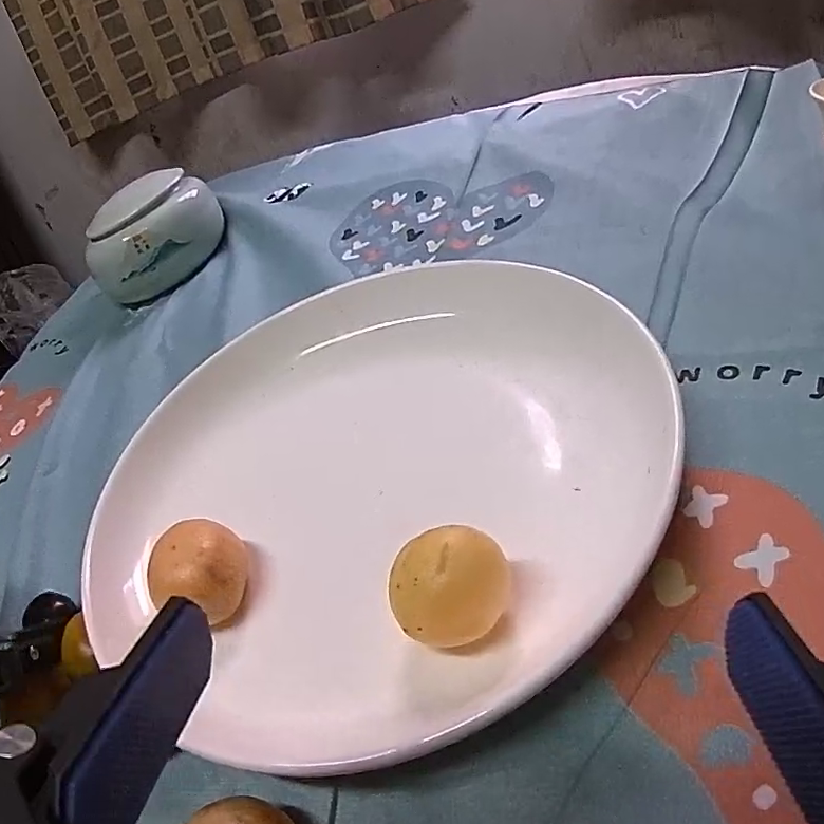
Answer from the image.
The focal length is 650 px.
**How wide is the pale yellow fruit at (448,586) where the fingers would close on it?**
38 millimeters

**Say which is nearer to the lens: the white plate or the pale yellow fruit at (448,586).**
the pale yellow fruit

